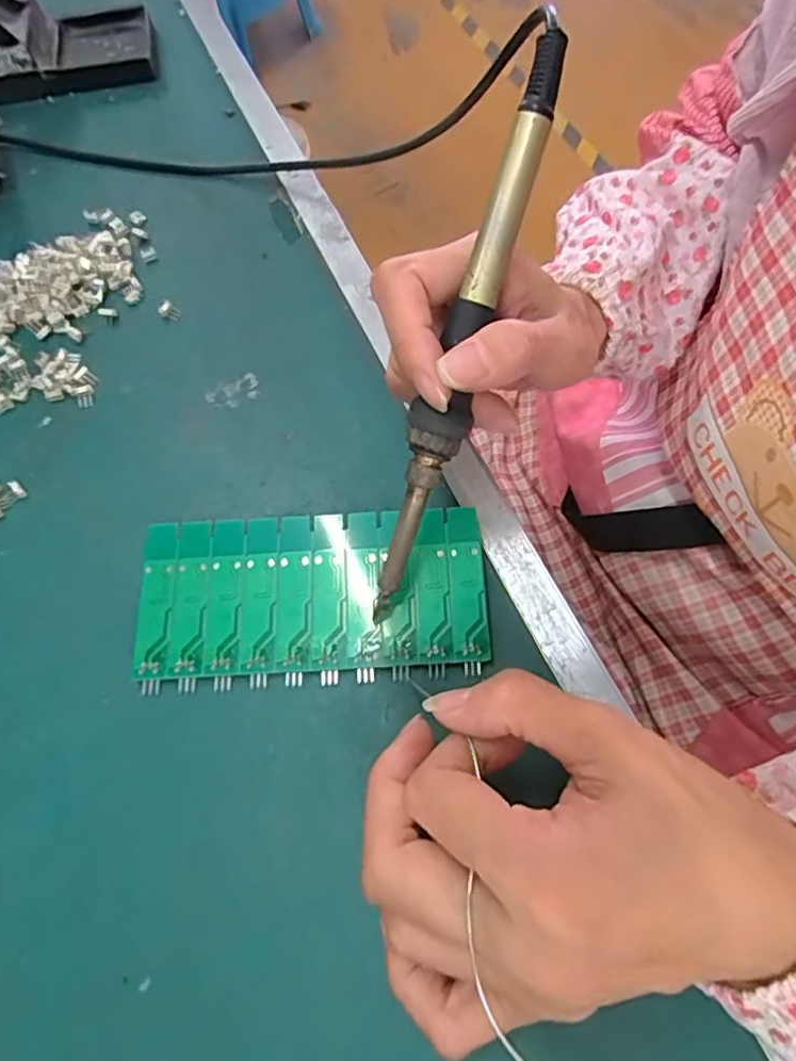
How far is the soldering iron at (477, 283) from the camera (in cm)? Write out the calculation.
Opposite edges: (565, 53), (374, 614)
Physical span parallel to the image plane ≈ 20.7 cm
Span in pixels = √((565 - 374)² + (614 - 53)²) = 593 px
Focal length ≈ 630 px
Depth = focal length · physical span / span in pixels = 630 · 20.7 / 593 = 22.0 cm
